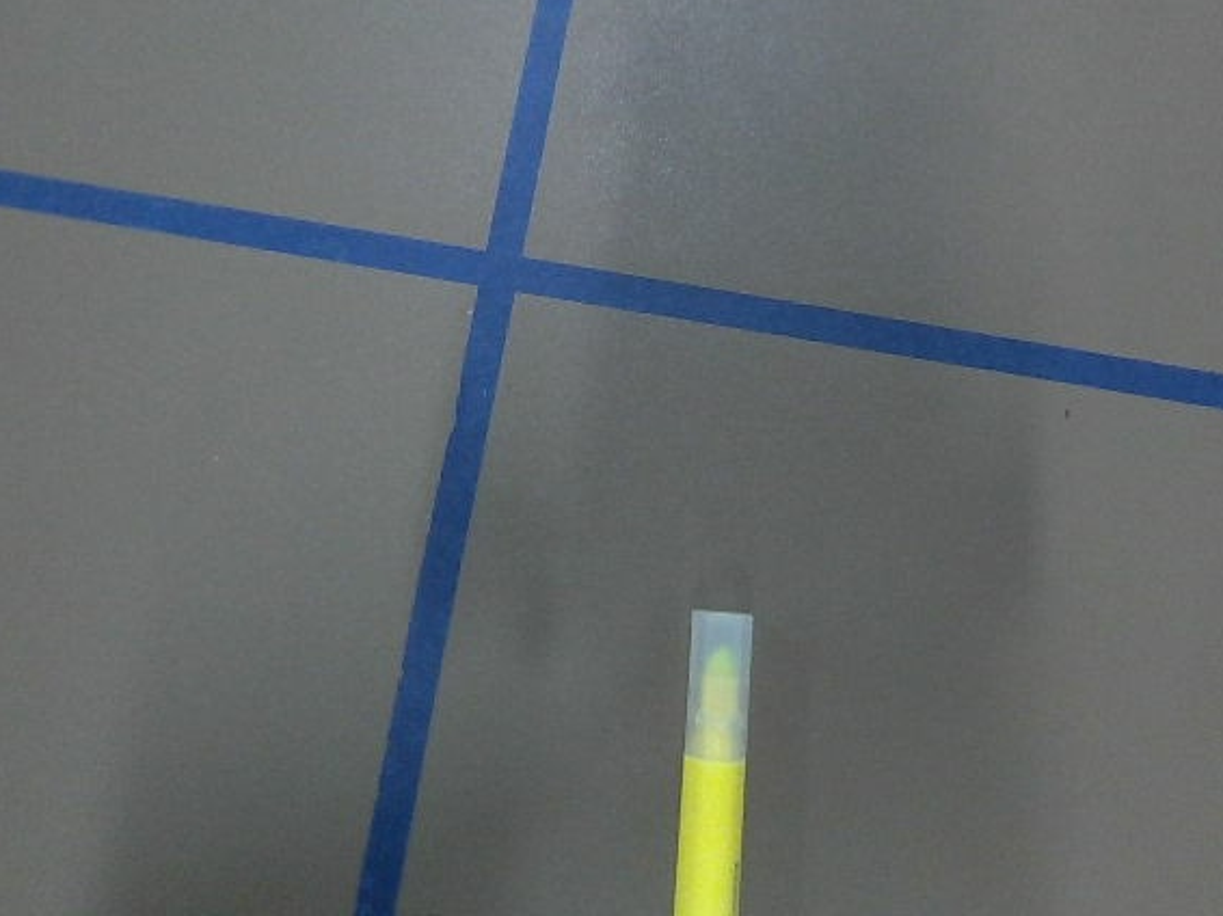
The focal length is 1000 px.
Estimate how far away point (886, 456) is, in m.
0.271
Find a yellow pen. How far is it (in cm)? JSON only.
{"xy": [720, 636], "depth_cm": 25.4}
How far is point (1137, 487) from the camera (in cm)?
27.3
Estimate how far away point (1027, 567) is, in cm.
26.8
